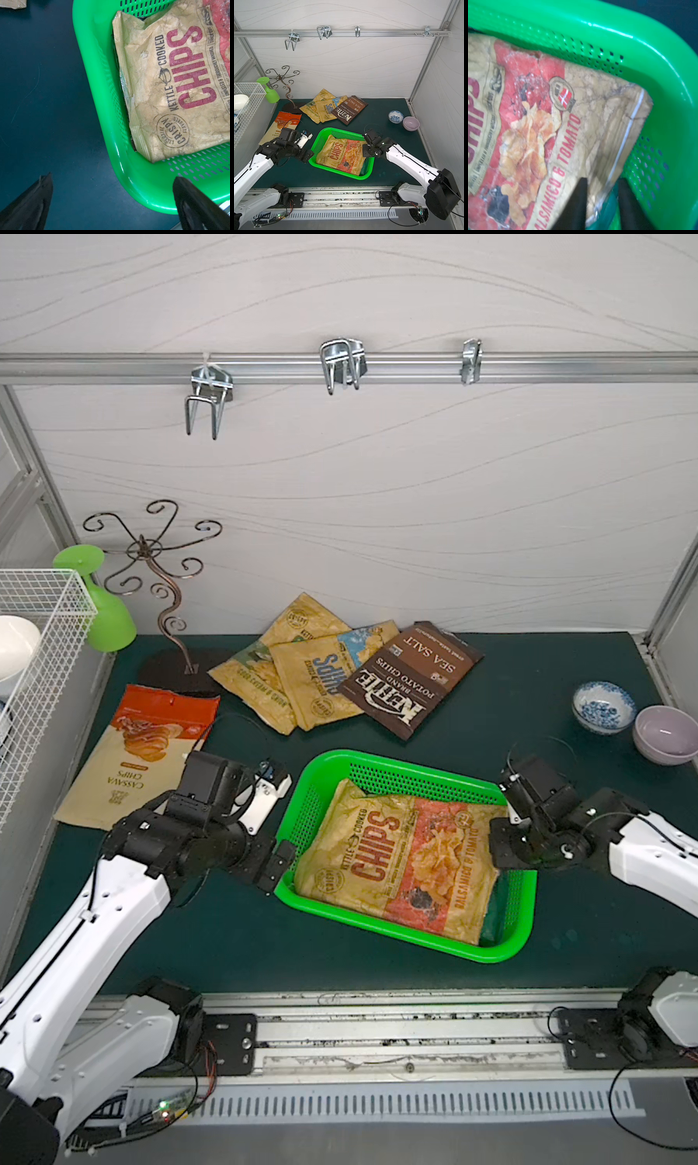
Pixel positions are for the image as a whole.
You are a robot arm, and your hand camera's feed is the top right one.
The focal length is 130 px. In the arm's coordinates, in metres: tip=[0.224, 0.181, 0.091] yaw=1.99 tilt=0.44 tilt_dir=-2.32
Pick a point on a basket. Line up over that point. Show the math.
Basket: at (651, 46)
Going straight down, the gripper lands at: (602, 182)
Error right in the picture ≈ 0.030 m
Error up in the picture ≈ 0.086 m
Picture right, in the arm's axes = (cos(yaw), sin(yaw)) = (cos(1.99), sin(1.99)) = (-0.407, 0.913)
Picture up, in the arm's axes = (-sin(yaw), cos(yaw)) = (-0.913, -0.407)
Move = error right × picture right + error up × picture up = 0.030 × (-0.407, 0.913) + 0.086 × (-0.913, -0.407) = (-0.091, -0.008) m
Target = tip + move = (0.224, 0.181) + (-0.091, -0.008) = (0.133, 0.173) m
Length of the move = √((-0.091)² + (-0.008)²) = 0.091 m
Lined up before the move (within 0.02 m)? 0.091 ≥ 0.02, so no
